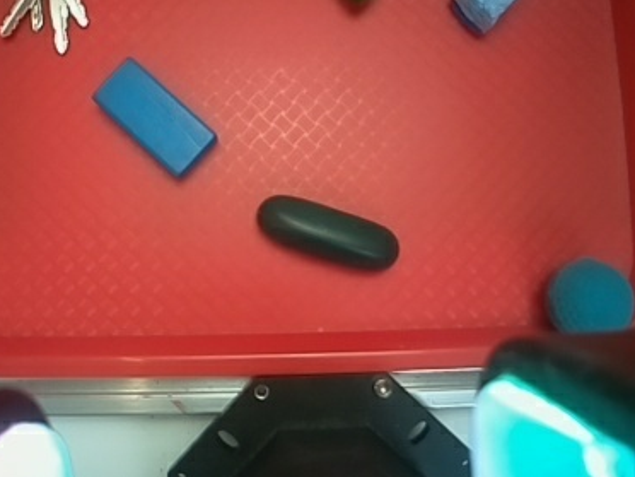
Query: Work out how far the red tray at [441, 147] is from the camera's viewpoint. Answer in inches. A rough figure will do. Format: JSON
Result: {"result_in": 13}
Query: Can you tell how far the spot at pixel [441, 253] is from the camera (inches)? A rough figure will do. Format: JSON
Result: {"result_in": 13}
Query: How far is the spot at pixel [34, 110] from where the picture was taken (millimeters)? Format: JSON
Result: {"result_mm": 303}
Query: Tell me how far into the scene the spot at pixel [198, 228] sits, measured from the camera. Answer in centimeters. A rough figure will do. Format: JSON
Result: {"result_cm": 31}
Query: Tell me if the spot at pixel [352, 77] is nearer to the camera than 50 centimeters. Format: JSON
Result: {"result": true}
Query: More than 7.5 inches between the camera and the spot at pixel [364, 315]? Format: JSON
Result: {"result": true}
